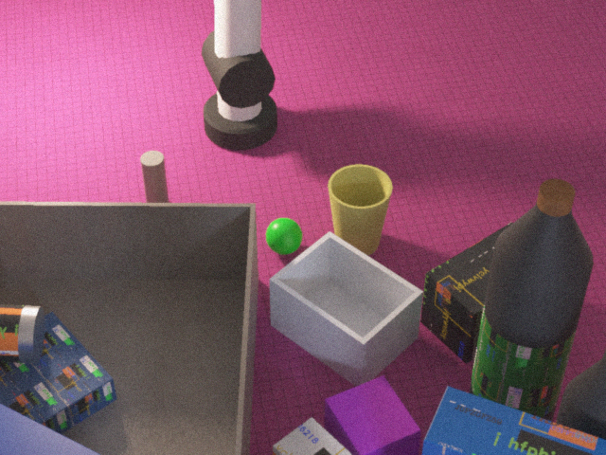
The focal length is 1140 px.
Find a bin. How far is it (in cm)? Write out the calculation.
Position in the image: (349, 302)
Opposite edges: (287, 265), (404, 349)
Span in the image = sqrt((404 - 287)^2 + (349 - 265)^2) = 144 px
True span: about 15.5 cm
Depth = focal length * true span / span in the image = 1140 * 15.5 / 144 = 122.7 cm
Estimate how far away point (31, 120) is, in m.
1.51
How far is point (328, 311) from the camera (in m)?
1.28
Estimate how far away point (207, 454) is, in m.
1.14
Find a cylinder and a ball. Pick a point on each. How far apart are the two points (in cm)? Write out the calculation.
Cylinder: at (154, 177), depth: about 135.1 cm
Ball: at (284, 236), depth: about 131.1 cm
Gap in the image plane: about 16.9 cm
Depth gap = 135.1 - 131.1 = 4.0 cm
Straight-line distance = sqrt(gap in the image plane^2 + depth gap^2) = sqrt(16.9^2 + 4.0^2) = 17.4 cm
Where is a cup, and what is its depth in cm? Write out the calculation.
Position in the image: (360, 193)
Opposite edges: (330, 201), (386, 214)
Span in the image = sqrt((386 - 330)^2 + (214 - 201)^2) = 57 px
True span: about 6.5 cm
Depth = focal length * true span / span in the image = 1140 * 6.5 / 57 = 130.0 cm
